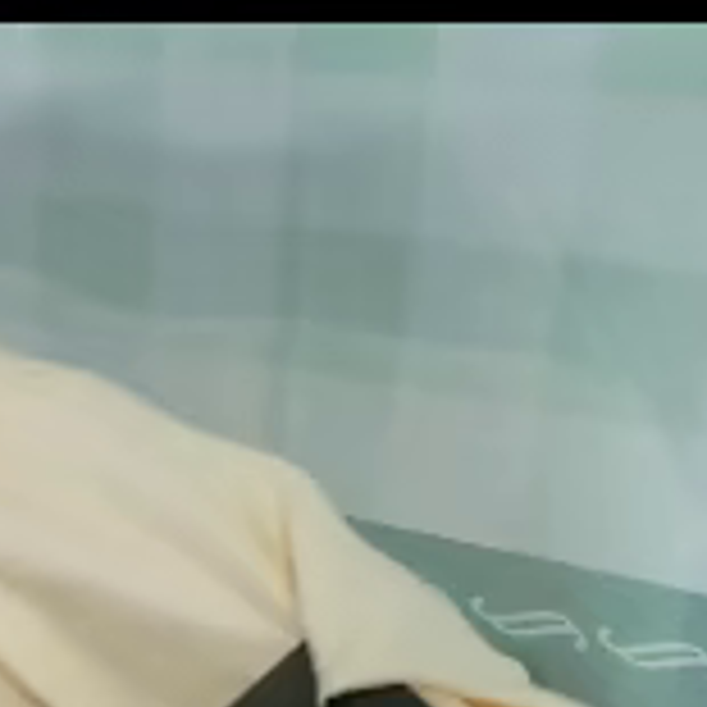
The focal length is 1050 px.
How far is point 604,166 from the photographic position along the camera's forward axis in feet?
0.881

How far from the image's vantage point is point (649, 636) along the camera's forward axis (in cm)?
27.4

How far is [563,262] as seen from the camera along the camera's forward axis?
0.273 m

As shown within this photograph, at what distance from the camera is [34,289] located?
327 mm

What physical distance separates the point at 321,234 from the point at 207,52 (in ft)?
0.196

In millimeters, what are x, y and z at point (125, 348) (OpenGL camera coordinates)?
(-70, 1, -318)

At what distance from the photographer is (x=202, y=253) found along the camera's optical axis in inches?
12.03

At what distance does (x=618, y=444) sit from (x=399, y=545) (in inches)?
2.66

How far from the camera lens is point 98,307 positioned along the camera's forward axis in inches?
12.59

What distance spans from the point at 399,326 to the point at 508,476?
0.051 metres

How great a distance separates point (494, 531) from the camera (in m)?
0.286

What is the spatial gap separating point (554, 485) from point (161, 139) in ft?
0.485

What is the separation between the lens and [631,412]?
0.270 metres

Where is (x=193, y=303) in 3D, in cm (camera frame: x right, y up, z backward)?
(-4.7, 1.5, -30.9)

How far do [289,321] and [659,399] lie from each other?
102 millimetres

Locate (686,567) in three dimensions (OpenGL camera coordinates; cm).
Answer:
(8.6, -5.5, -27.0)

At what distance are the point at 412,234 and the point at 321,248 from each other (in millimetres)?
26

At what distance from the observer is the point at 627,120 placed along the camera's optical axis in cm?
26.6
